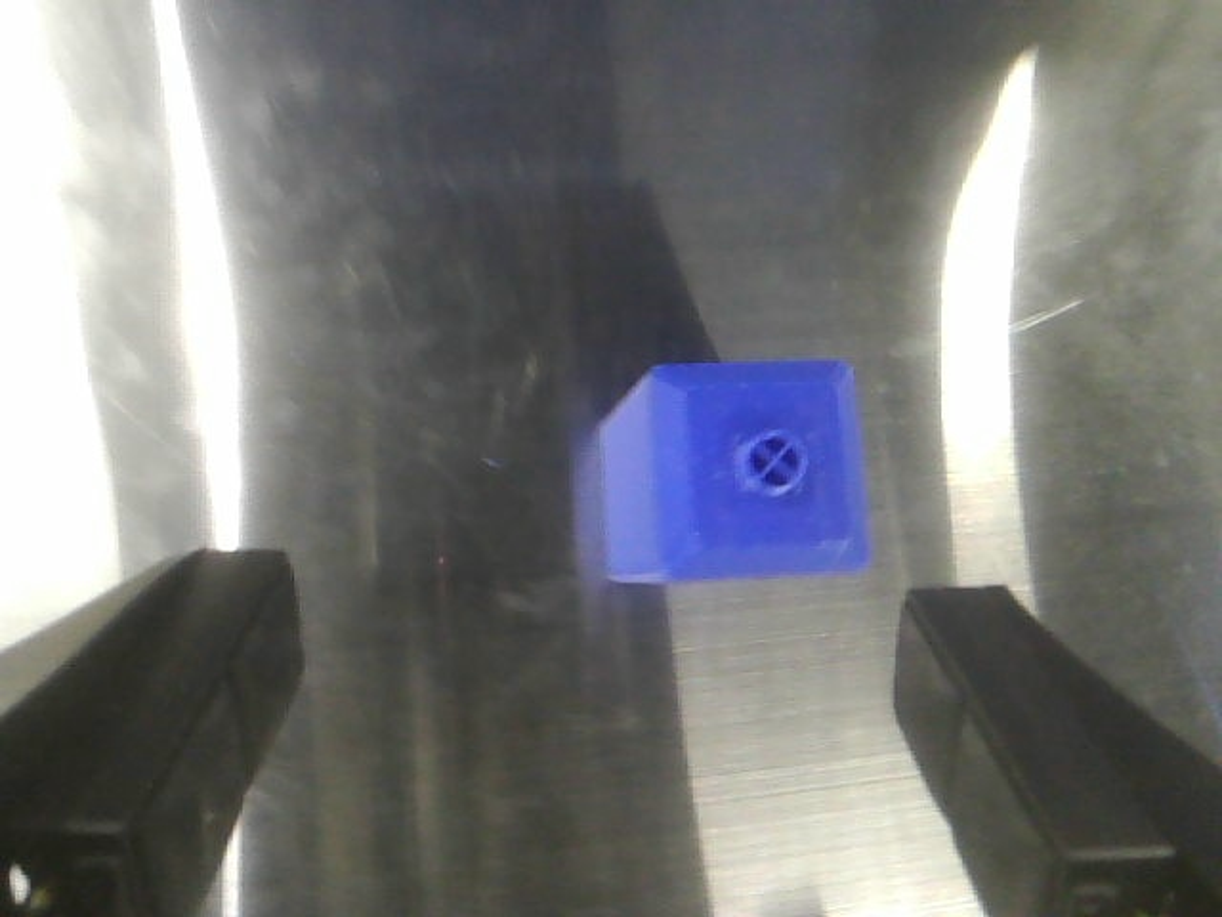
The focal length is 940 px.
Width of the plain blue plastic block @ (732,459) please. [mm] ~45 mm
